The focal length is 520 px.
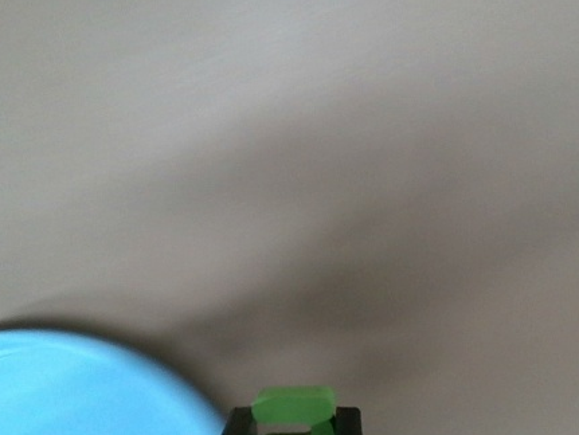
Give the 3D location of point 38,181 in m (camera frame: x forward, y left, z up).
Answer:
(0.248, 0.115, 0.016)

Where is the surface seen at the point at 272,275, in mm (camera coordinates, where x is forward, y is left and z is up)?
(257, 8, -29)

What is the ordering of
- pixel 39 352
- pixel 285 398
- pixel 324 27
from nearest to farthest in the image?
pixel 285 398 < pixel 324 27 < pixel 39 352

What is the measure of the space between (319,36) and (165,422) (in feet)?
0.66

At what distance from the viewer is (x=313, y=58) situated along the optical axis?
0.24 meters

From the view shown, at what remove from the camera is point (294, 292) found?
258mm

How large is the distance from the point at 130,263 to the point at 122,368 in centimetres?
5.1

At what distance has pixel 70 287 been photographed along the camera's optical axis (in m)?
0.26

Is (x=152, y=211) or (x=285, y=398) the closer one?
(x=285, y=398)

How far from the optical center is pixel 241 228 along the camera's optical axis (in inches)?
9.92

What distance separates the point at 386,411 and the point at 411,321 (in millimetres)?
53

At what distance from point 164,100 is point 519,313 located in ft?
0.67

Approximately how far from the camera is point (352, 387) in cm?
26.9

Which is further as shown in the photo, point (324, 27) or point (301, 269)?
point (301, 269)

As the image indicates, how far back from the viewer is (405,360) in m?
0.27

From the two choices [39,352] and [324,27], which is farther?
[39,352]

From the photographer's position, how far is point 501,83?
23.8cm

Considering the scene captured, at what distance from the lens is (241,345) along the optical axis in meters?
0.26

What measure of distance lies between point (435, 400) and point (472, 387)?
0.02 meters

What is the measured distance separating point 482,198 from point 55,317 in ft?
0.71

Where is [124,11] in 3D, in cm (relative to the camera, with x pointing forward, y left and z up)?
(23.3, 7.1, 8.8)

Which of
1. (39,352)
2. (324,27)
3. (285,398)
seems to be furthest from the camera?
(39,352)

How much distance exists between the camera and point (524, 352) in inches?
10.43
